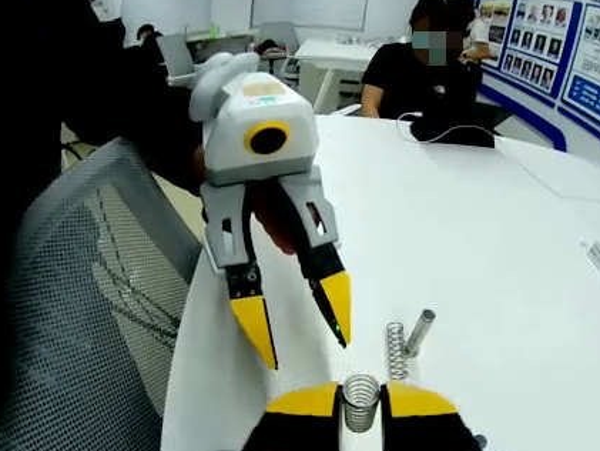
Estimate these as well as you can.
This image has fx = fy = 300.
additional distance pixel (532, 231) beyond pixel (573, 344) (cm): 16
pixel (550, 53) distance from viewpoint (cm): 177
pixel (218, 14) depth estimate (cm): 354
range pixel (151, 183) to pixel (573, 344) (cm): 50
